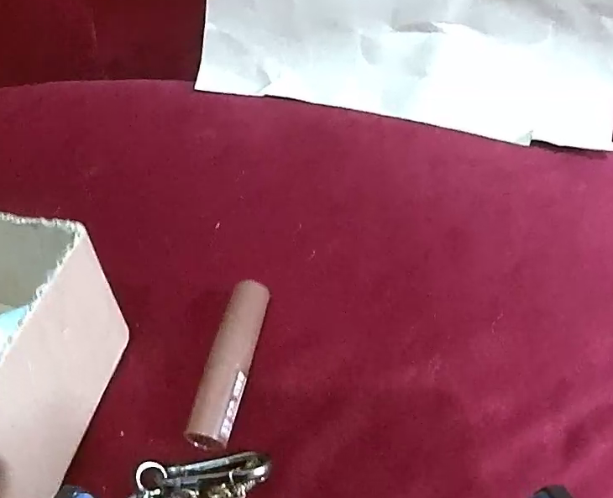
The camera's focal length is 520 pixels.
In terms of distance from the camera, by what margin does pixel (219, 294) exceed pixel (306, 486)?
Pixel (219, 294) is farther by 2.4 inches.
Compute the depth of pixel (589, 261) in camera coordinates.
About 9.7 inches.
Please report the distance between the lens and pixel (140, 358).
I'd estimate 8.4 inches.
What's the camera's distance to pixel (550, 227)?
Somewhere near 10.4 inches.
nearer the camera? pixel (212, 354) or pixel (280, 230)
I'd say pixel (212, 354).
